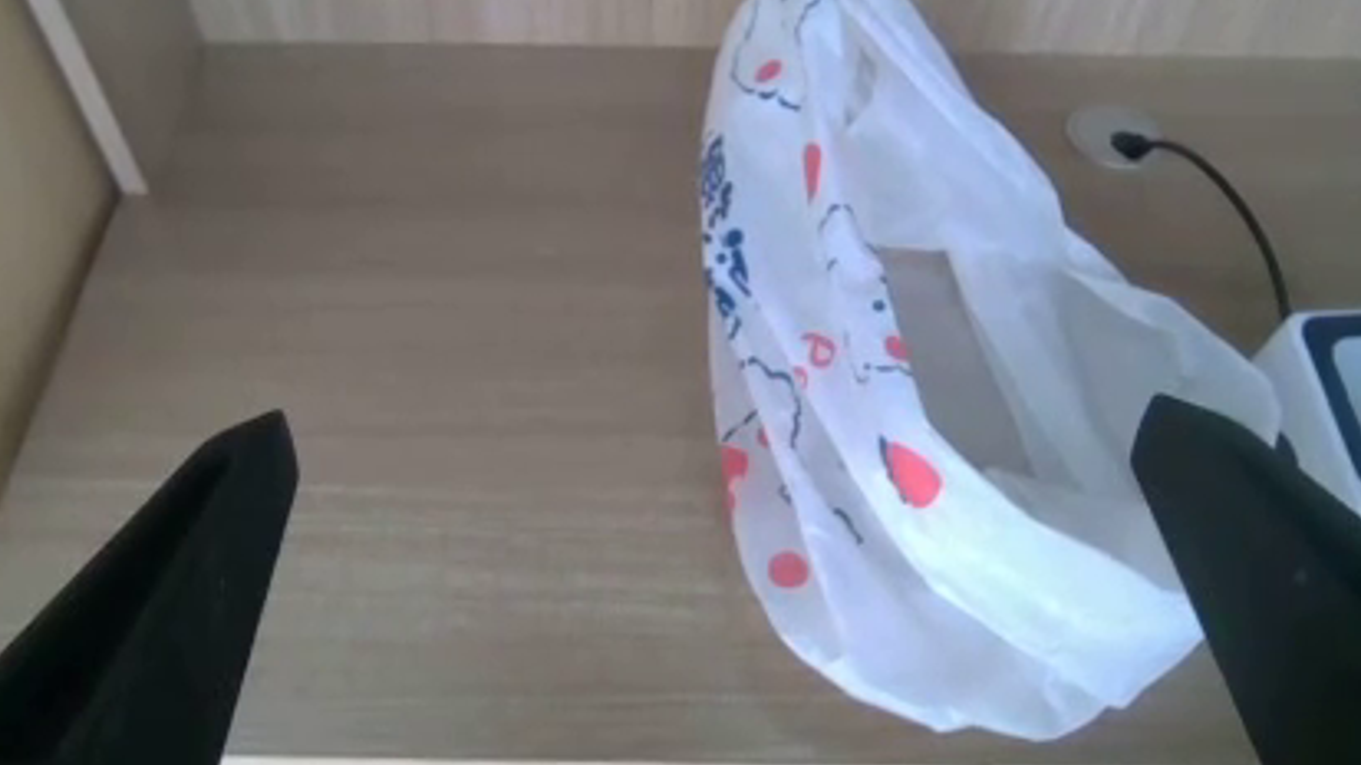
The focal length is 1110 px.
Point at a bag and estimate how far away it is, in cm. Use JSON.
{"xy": [944, 351], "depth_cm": 50.0}
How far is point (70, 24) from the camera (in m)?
0.48
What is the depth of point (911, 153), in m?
0.50
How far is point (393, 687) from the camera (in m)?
0.41
